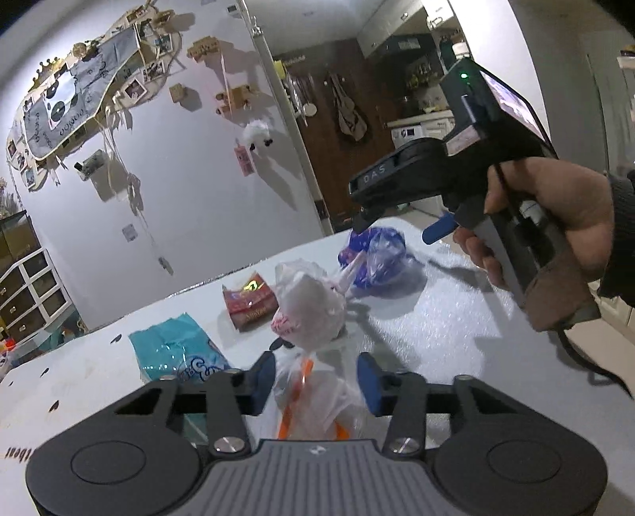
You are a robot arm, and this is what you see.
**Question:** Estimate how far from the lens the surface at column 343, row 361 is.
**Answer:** 23.1 cm.

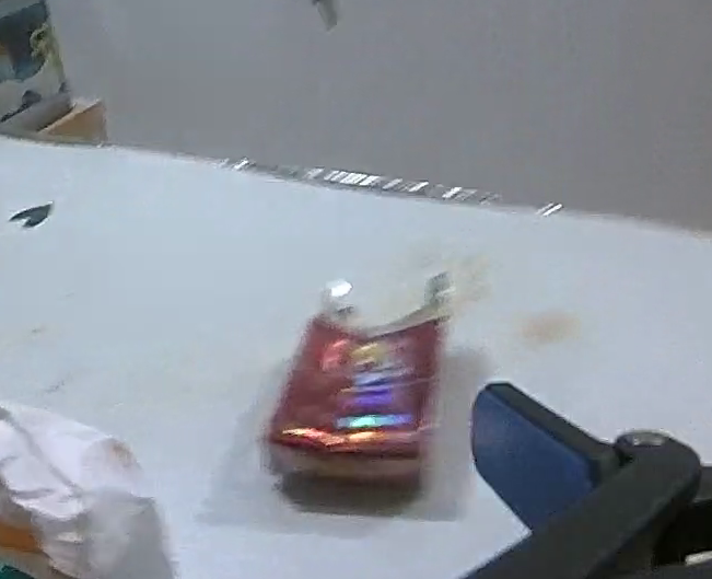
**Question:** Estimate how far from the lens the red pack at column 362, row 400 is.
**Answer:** 28.5 cm.

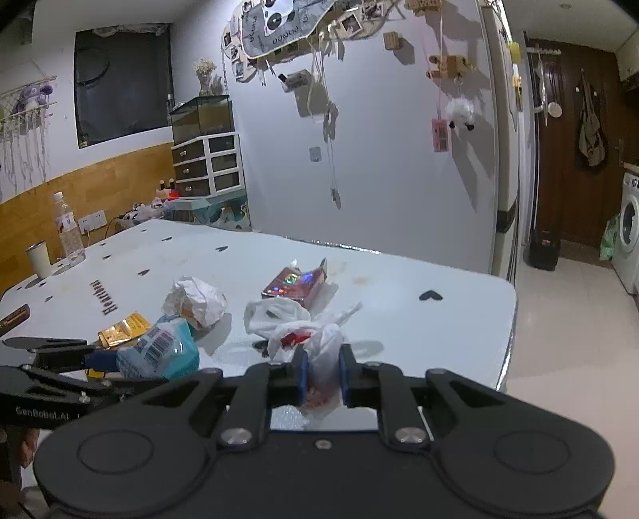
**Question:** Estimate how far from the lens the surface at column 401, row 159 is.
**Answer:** 90.1 cm.

